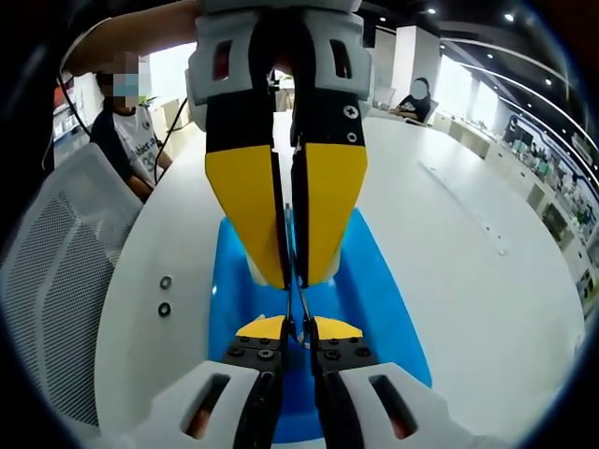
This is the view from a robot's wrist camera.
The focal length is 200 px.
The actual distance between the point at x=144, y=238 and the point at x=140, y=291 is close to 85 millimetres.
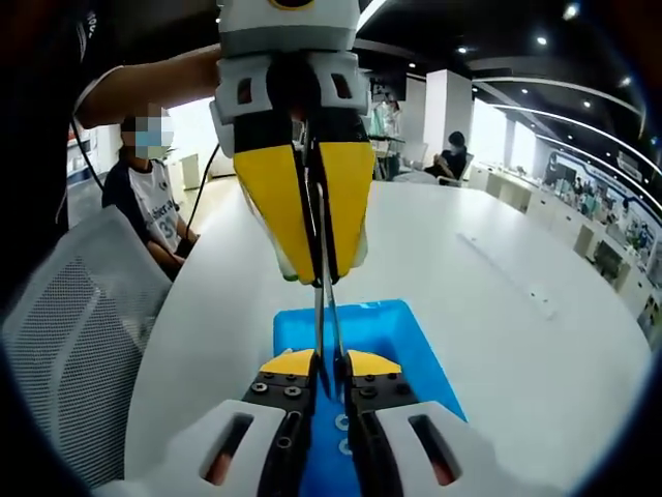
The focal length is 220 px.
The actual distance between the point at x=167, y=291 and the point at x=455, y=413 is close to 376 millimetres.
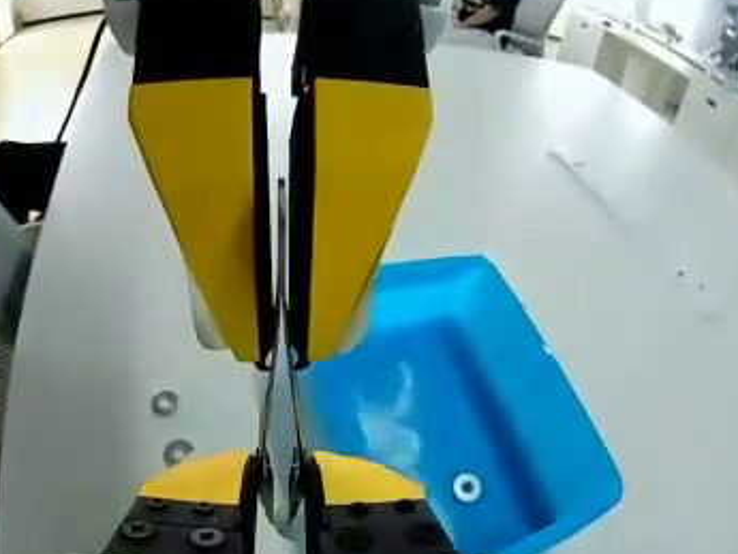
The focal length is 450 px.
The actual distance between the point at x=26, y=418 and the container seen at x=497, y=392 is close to 269 millimetres.
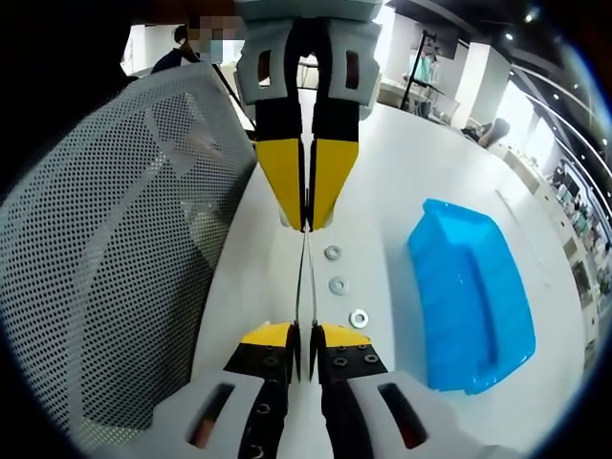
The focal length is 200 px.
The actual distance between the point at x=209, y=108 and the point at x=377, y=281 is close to 252 millimetres.
